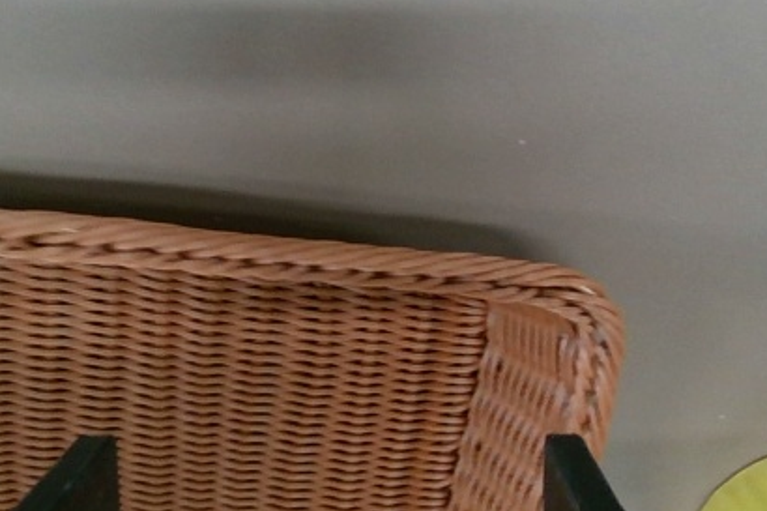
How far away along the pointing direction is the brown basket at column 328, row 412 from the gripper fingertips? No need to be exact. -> 16 centimetres
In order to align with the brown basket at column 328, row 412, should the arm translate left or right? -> left
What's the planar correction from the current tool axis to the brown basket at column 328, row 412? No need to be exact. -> 1 centimetre left; 6 centimetres down
